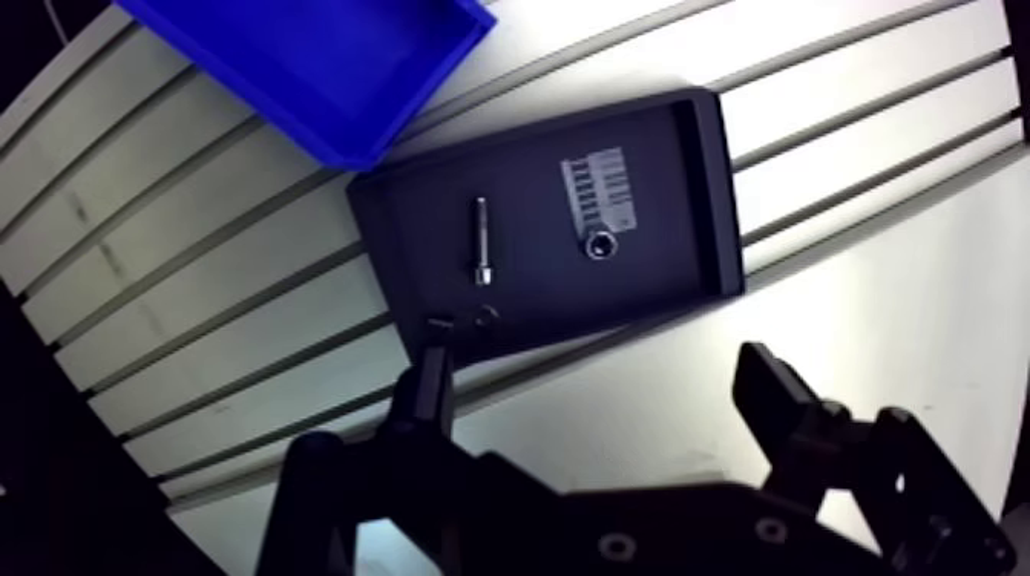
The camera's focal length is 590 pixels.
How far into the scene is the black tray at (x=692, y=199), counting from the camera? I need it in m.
About 0.333 meters
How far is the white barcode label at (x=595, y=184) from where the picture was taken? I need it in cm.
About 33.2 centimeters
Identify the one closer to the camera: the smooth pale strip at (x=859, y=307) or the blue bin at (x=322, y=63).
The blue bin
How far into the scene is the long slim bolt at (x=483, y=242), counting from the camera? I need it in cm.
About 33.8 centimeters
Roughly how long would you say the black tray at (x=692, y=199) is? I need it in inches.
About 8.3 inches
